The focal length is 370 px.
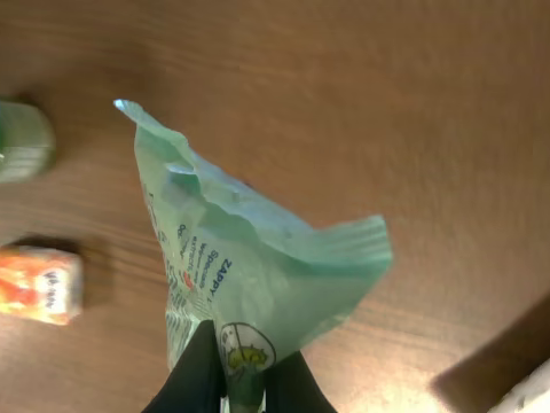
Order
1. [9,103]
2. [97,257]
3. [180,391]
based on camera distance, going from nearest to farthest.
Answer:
[180,391] < [9,103] < [97,257]

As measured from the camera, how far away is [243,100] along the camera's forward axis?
0.904ft

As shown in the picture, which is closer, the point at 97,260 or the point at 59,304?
the point at 59,304

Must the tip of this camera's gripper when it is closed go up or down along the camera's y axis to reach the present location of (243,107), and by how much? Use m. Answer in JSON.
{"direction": "up", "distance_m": 0.108}

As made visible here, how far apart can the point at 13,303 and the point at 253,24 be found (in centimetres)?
28.5

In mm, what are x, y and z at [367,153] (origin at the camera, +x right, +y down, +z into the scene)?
(66, -38, 277)

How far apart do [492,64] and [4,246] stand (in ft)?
1.328

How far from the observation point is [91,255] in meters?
0.296

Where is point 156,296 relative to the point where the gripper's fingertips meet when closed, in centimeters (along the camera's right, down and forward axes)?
(-8.8, 4.0, 20.4)

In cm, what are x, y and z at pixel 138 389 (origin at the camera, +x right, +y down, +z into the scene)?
(-11.8, 15.8, 31.0)

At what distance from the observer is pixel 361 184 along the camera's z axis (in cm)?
28.0

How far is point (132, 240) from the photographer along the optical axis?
293 mm

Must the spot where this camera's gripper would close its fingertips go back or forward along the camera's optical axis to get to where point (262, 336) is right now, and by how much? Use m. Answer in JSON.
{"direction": "back", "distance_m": 0.021}

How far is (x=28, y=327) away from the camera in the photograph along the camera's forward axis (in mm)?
308

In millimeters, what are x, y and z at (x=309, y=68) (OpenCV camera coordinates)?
(24, -99, 271)

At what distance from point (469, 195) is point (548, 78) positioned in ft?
0.296

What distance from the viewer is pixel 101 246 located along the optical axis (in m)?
0.295

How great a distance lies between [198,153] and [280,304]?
22.4 cm

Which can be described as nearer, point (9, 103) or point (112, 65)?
point (9, 103)

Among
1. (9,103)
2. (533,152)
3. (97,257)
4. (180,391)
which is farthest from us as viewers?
(97,257)

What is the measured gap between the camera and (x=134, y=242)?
0.962ft

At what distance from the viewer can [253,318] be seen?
2.93 inches

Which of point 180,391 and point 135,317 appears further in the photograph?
point 135,317

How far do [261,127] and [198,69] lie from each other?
6.5 centimetres

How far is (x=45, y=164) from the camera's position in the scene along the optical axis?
282 millimetres

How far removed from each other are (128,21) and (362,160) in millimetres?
205

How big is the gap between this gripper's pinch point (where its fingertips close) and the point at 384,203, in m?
0.210
